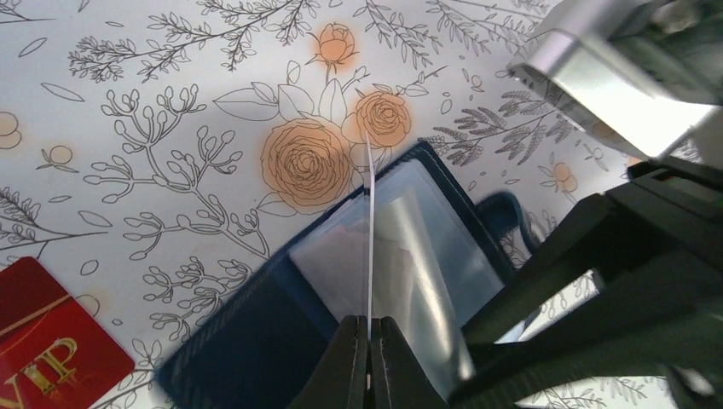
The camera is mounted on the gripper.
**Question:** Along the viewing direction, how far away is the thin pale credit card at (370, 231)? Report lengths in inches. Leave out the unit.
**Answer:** 5.7

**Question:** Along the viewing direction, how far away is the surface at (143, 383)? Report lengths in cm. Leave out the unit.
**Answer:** 13.1

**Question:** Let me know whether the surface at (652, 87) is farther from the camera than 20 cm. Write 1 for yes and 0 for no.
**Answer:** 0

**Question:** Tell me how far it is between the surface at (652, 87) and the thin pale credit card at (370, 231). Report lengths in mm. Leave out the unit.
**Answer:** 97

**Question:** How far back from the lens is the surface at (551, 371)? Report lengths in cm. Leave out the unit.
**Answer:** 9.5

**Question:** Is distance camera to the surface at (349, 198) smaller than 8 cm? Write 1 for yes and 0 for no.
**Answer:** 0

